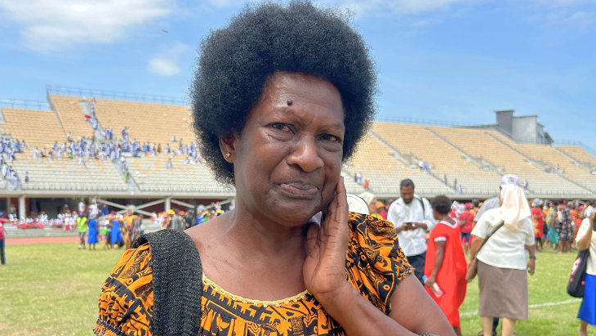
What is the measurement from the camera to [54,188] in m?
28.0

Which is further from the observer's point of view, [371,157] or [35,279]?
[371,157]

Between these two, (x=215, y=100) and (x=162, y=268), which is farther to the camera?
(x=215, y=100)

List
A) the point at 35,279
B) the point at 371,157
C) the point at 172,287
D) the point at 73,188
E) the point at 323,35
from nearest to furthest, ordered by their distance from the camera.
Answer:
1. the point at 172,287
2. the point at 323,35
3. the point at 35,279
4. the point at 73,188
5. the point at 371,157

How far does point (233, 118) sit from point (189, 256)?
0.48m

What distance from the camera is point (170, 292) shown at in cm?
145

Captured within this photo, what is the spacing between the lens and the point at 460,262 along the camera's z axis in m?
6.08

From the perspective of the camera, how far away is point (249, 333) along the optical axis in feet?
4.87

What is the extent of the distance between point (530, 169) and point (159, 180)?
3118 centimetres

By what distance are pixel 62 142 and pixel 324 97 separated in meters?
34.8

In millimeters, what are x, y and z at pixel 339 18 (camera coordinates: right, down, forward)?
(147, -533, 1845)

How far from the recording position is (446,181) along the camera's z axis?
3851cm

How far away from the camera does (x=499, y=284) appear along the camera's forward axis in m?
5.82

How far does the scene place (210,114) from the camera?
1.83 metres

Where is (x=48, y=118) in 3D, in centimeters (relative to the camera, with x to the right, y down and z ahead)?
(-1720, -338, 3577)

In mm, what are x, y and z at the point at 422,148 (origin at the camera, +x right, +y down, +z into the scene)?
(10584, -1668, 43951)

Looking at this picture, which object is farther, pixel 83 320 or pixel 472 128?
pixel 472 128

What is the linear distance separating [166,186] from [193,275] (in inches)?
1189

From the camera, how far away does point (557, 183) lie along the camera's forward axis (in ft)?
140

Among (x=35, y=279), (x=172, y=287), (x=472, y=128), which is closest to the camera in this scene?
(x=172, y=287)

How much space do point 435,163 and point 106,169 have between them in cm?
2464

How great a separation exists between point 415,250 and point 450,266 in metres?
0.94

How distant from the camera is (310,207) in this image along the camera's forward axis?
1.60 m
